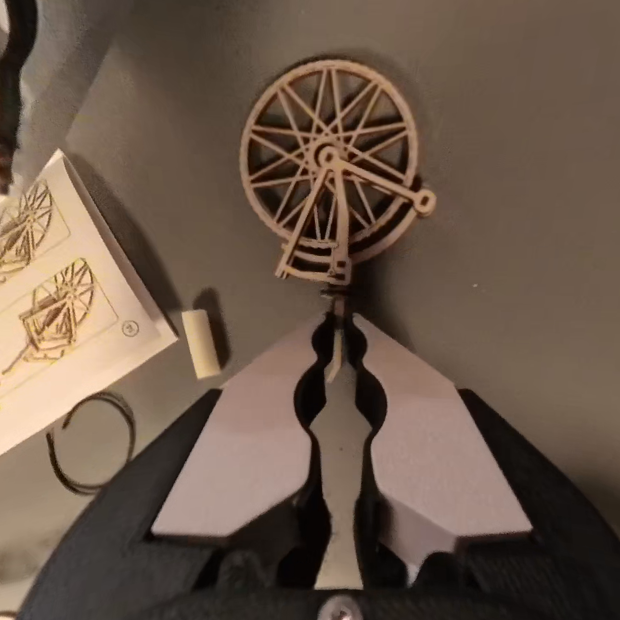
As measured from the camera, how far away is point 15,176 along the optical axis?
106 millimetres

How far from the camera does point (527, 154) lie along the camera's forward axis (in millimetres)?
142

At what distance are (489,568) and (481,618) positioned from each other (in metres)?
0.01

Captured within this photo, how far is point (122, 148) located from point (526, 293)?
0.17 meters

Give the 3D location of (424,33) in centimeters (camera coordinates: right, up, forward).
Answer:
(4.3, 9.7, 15.0)

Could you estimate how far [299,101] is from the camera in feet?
0.52

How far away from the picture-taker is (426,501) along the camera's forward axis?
0.06m

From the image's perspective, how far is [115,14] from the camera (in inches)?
4.34

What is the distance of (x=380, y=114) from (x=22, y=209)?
149 millimetres

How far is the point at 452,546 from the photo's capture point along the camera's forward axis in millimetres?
57

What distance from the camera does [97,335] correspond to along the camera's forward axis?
0.16 meters

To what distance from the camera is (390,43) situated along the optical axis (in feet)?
0.50

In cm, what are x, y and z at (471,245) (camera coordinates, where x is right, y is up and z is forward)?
(6.2, 2.3, 14.5)

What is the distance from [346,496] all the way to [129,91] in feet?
0.61

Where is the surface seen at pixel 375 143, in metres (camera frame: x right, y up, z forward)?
(0.026, 0.061, 0.153)

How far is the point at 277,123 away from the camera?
0.531ft
